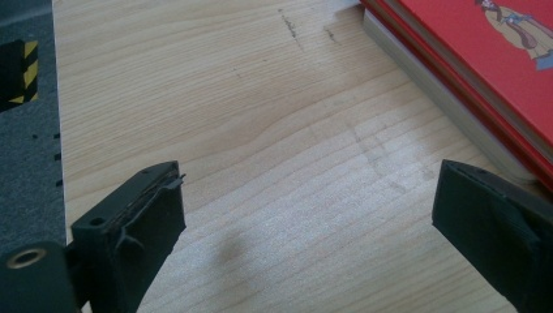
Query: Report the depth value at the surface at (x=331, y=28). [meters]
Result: 0.180 meters.
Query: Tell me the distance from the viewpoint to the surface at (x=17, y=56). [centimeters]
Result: 109.5 centimeters.
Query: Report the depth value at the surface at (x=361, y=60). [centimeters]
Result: 16.6 centimeters.
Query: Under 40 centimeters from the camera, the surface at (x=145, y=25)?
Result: Yes.
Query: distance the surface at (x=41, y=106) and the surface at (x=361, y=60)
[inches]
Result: 47.1 inches.
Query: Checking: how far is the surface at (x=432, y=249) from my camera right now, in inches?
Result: 4.6 inches.
